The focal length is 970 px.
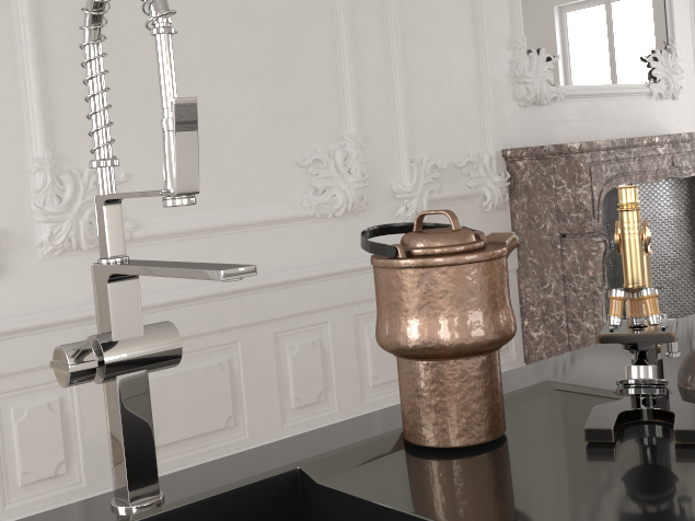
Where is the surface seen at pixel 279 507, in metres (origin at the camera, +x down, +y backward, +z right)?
(0.28, -1.12, -0.08)

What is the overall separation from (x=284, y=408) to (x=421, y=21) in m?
1.92

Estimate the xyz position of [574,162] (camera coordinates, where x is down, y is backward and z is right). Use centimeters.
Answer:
(-47, -460, 108)

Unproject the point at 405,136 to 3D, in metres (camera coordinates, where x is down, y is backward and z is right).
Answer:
(-0.58, -4.45, 0.27)

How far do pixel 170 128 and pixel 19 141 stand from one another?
266 cm

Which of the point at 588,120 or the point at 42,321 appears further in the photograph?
the point at 588,120

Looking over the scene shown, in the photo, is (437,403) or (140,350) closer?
(140,350)

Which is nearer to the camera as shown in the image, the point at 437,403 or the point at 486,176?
the point at 437,403

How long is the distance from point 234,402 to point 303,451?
2785 mm

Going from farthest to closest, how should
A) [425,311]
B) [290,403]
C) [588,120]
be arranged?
[588,120]
[290,403]
[425,311]

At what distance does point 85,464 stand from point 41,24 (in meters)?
1.58

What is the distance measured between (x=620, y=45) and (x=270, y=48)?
8.08 feet

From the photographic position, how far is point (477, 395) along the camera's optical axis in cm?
116

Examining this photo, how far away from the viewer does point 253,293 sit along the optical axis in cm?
396

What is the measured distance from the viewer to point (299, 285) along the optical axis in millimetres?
4111

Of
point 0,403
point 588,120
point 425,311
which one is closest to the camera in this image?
point 425,311

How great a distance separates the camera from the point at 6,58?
3.32m

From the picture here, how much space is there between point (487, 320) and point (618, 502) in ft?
0.87

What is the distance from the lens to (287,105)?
4068 millimetres

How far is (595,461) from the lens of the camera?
42.5 inches

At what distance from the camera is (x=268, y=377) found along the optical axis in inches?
159

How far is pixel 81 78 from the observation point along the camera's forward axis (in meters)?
3.49

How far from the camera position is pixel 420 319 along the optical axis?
1.13 m
